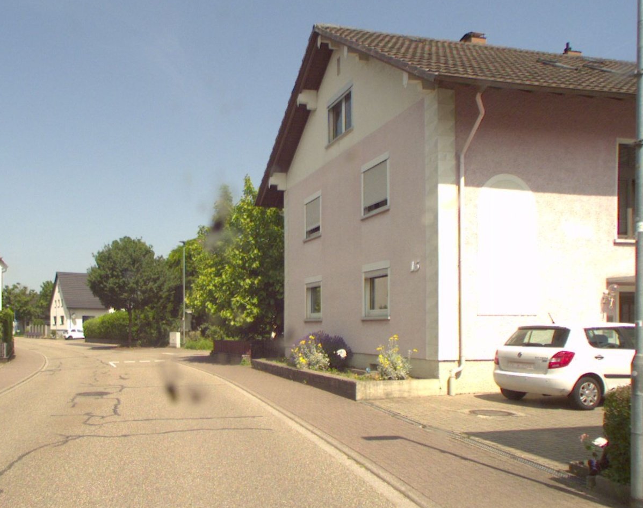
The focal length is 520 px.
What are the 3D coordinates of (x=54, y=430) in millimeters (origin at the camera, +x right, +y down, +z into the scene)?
(-4117, 2671, 7140)

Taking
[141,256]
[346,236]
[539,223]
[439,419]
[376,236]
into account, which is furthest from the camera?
[141,256]

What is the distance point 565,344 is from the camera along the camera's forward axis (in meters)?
10.0

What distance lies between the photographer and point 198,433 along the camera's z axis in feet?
24.1

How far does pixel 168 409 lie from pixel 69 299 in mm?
66573

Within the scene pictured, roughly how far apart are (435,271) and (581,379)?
10.9ft

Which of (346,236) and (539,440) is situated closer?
(539,440)

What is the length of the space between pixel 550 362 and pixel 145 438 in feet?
23.2

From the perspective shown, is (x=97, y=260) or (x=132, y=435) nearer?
(x=132, y=435)

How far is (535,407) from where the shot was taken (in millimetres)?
10239

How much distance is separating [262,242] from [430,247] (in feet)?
33.7

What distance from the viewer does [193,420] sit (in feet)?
27.4

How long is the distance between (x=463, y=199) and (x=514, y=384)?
395 cm

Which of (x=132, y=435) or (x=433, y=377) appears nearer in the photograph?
(x=132, y=435)

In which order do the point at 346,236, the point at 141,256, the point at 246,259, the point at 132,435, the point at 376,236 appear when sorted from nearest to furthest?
the point at 132,435 → the point at 376,236 → the point at 346,236 → the point at 246,259 → the point at 141,256

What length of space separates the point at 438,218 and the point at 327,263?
5.03 metres

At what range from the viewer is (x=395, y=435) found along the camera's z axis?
24.3ft

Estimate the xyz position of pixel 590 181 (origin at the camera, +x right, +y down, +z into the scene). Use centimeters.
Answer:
(567, -144, 1390)

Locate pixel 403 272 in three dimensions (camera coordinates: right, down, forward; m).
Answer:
(1.74, 0.47, 13.08)

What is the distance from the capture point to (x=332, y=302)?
1613cm

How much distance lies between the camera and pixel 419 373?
40.3ft

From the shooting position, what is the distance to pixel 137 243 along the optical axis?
35767mm

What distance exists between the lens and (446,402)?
35.5 ft
